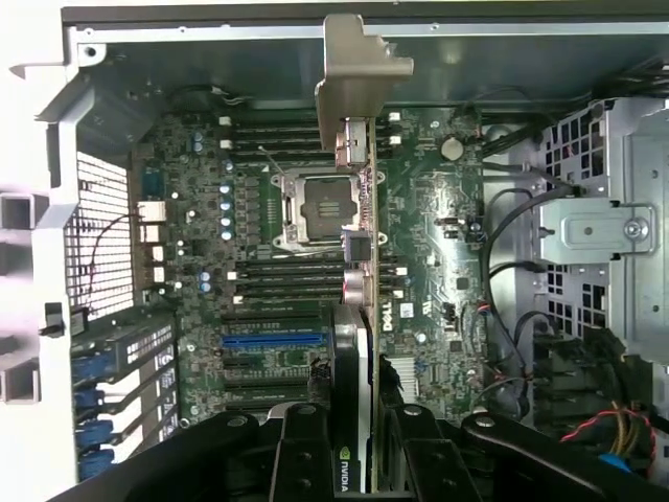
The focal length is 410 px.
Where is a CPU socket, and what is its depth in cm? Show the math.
Pixel: (321, 198)
Edges: (314, 167), (317, 249)
Size in pixels = sqrt((317 - 314)^2 + (249 - 167)^2) = 82 px
Actual size: about 7.3 cm
Distance from the camera = focal length * actual size / size in pixels = 410 * 7.3 / 82 = 36.5 cm
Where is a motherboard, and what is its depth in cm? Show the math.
Pixel: (261, 203)
Edges: (162, 268), (476, 262)
Size in pixels = sqrt((476 - 162)^2 + (268 - 262)^2) = 314 px
Actual size: about 28.5 cm
Distance from the camera = focal length * actual size / size in pixels = 410 * 28.5 / 314 = 37.2 cm
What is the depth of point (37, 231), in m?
0.22
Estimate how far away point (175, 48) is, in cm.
23.3
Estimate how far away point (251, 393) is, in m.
0.38
